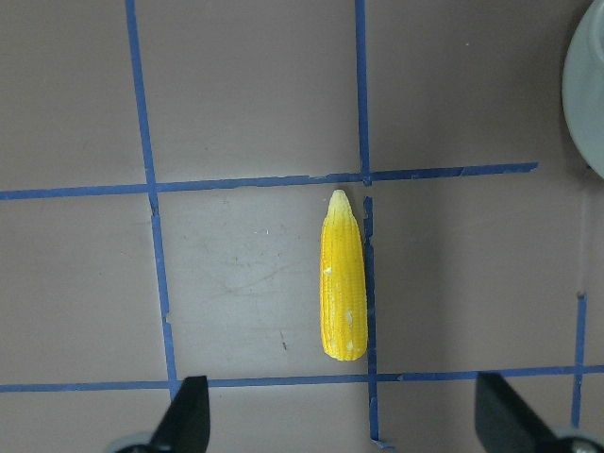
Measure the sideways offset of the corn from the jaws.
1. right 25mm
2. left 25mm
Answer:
1. right 25mm
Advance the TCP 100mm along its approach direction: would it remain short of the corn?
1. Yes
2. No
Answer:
1. Yes
